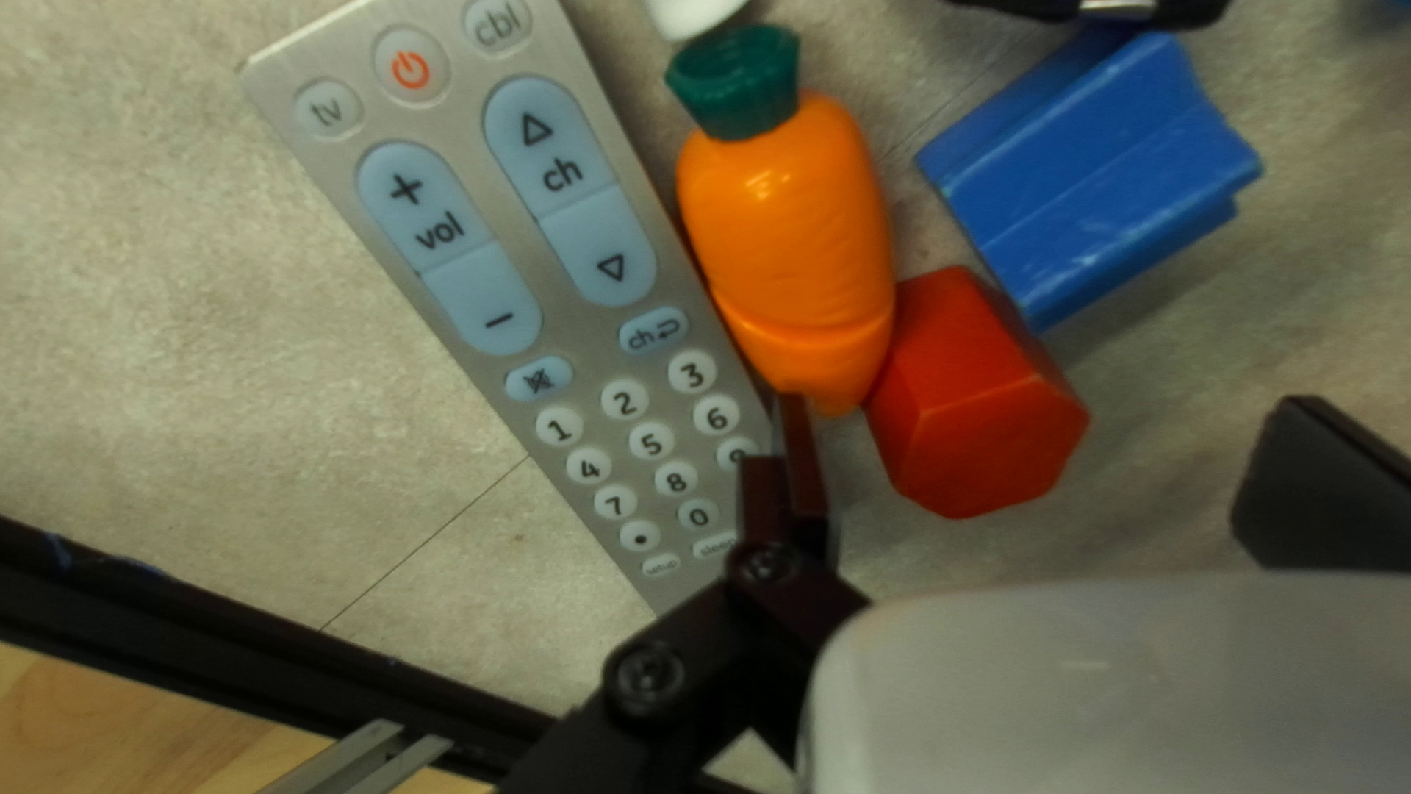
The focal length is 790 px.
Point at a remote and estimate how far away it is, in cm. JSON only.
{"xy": [428, 98], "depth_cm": 11.8}
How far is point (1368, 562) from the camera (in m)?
0.120
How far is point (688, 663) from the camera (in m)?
0.098
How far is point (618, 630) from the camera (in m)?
0.249
